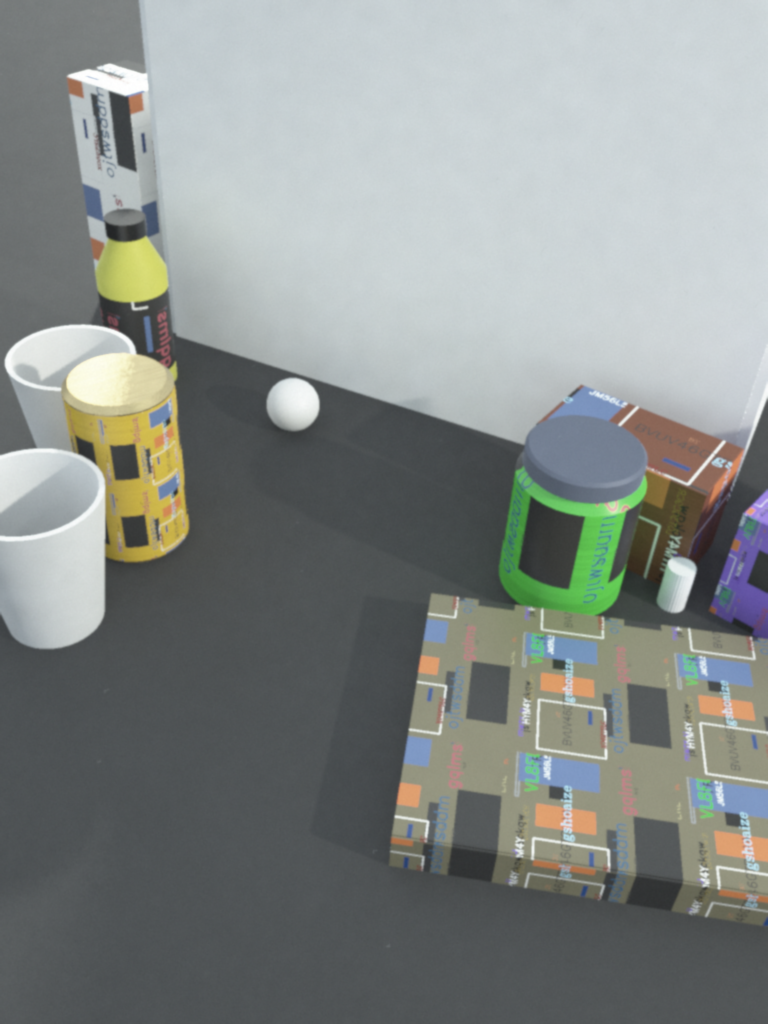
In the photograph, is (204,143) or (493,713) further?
(204,143)

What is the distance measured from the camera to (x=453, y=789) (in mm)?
503

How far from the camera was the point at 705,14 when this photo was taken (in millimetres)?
560

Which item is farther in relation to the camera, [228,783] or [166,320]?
[166,320]

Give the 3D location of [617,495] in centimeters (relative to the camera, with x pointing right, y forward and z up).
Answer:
(13.2, 57.2, 0.9)

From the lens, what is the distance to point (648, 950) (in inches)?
18.52

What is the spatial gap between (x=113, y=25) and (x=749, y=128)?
1.353 m

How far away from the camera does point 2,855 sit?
0.493m

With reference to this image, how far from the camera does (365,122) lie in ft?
2.259

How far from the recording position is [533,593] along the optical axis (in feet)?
2.044

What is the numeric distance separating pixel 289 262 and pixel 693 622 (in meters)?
0.403

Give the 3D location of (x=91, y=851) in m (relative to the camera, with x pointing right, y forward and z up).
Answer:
(-0.144, 0.496, -0.167)

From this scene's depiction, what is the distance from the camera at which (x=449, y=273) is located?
72.5 cm

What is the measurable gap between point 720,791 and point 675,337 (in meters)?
0.307

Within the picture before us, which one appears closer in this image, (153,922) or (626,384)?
(153,922)

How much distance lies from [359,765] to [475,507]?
237 mm

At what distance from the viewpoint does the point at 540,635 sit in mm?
588
